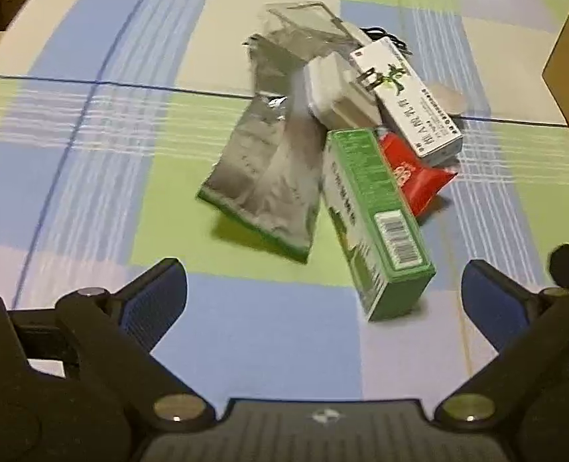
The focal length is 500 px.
[request] Say which is more distant from the camera: the surface at (41, 32) or the surface at (501, 309).
[reply] the surface at (41, 32)
[request] Is it more than 18 cm from the camera to the surface at (540, 209)? Return a boolean.
[reply] true
[request] Depth estimate for the surface at (67, 65), please. A rough figure will do.
[reply] 41 cm
